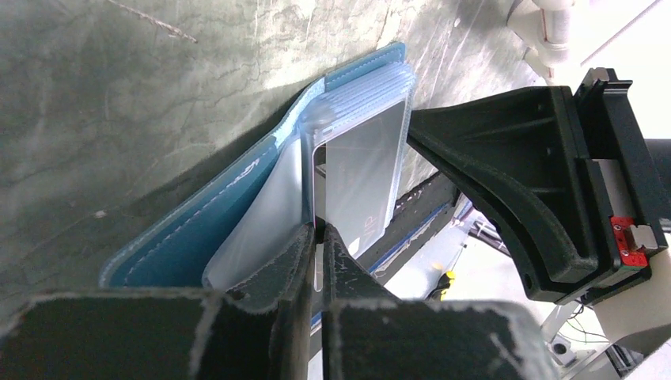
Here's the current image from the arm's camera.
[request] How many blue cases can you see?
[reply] There is one blue case.
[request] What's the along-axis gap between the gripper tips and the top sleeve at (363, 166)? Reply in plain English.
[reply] 0.022 meters forward.
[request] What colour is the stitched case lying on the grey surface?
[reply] The stitched case is blue.
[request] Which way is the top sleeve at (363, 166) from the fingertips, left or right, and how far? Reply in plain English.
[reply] My estimate is 0.018 meters to the right.
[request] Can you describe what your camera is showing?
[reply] An open blue case with clear plastic sleeves lies on a grey, scuffed surface, with your dark gripper fingers at its sleeves and another black gripper reaching in from the right.
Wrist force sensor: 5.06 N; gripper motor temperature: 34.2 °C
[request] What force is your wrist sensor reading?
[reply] 5.06 N
